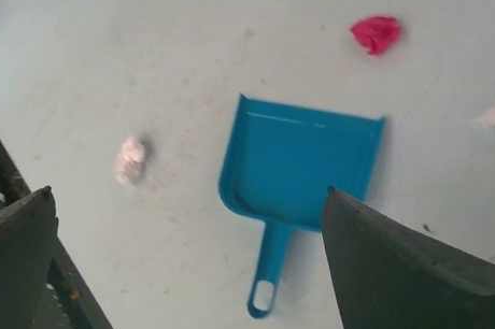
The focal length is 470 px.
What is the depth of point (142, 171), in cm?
43.9
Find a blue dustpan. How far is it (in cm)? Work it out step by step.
Pixel: (301, 151)
Endpoints: (262, 317), (312, 110)
Apparent span = √((312 - 262)² + (317 - 110)²) = 213 px
True span ≈ 18.0 cm
Distance from the camera = focal length × true span / apparent span = 470 × 18.0 / 213 = 39.7 cm
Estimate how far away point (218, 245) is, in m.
0.396
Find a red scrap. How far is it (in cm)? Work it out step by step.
Pixel: (378, 31)
Endpoints: (361, 45), (391, 17)
Apparent span = √((391 - 361)² + (45 - 17)²) = 41 px
True span ≈ 3.5 cm
Distance from the camera = focal length × true span / apparent span = 470 × 3.5 / 41 = 40.1 cm
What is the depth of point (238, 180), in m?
0.408
